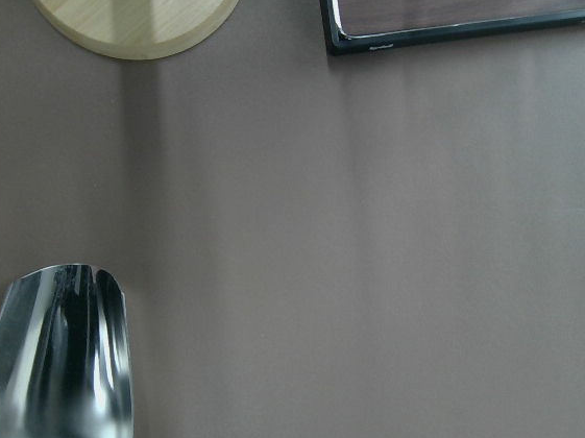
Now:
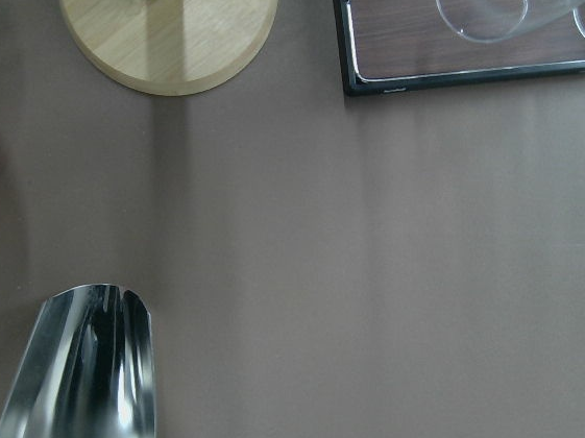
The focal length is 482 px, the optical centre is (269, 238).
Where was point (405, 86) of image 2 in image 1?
[392, 41]
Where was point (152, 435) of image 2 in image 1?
[130, 420]
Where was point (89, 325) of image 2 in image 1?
[59, 307]
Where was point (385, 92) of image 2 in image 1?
[371, 49]
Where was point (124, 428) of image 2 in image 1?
[101, 414]
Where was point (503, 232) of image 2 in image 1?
[500, 197]
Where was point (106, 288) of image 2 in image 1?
[78, 268]
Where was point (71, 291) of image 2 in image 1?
[40, 272]
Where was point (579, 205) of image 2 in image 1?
[581, 167]
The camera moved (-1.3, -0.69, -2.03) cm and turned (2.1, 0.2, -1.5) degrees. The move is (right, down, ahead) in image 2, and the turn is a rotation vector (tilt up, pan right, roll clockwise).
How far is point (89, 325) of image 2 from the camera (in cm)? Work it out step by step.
In image 1: (59, 307)
Lens distortion: small
Without the rotation = (59, 307) rotated by (-2.1, -0.2, 1.5) degrees = (54, 320)
Shift in x = 54 - 89 = -35 px
Pixels from centre = 54 - 269 = -215 px
Depth = (focal length * move right - pixels from centre * move ahead) / shift = (482 * (-1.3) - (-215) * (-2.03)) / (-35) = (-626.6 - 436.45) / (-35) = -1063.05 / (-35) = 30.4 cm
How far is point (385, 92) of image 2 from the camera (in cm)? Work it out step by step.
In image 1: (371, 49)
Lens distortion: small
Without the rotation = (371, 49) rotated by (-2.1, -0.2, 1.5) degrees = (373, 72)
Shift in y = 72 - 92 = -20 px
Pixels from centre = 72 - 238 = -166 px
Depth = (focal length * move down - pixels from centre * move ahead) / shift = (482 * (-0.69) - (-166) * (-2.03)) / (-20) = (-332.58 - 336.98) / (-20) = -669.56 / (-20) = 33.5 cm
